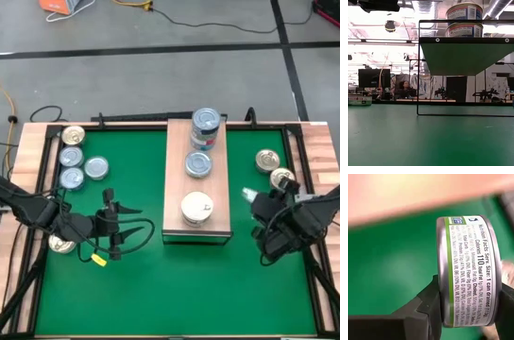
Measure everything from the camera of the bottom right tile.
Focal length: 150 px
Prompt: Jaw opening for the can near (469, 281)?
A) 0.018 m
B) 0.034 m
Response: B

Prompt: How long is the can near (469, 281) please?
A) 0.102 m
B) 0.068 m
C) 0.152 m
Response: B

